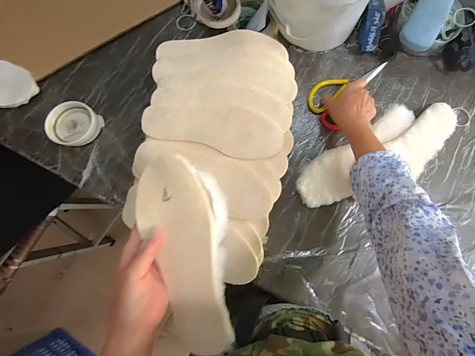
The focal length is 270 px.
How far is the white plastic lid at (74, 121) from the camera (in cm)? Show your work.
Opposite edges: (43, 123), (104, 123)
Real size ≈ 11.7 cm
Apparent size = 104 - 43 = 61 px
Depth = focal length × real size / apparent size = 270 × 11.7 / 61 = 51.8 cm
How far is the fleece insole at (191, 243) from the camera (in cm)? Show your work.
Opposite edges: (180, 155), (192, 353)
Real size ≈ 24.2 cm
Apparent size = √((192 - 180)² + (353 - 155)²) = 198 px
Depth = focal length × real size / apparent size = 270 × 24.2 / 198 = 33.0 cm
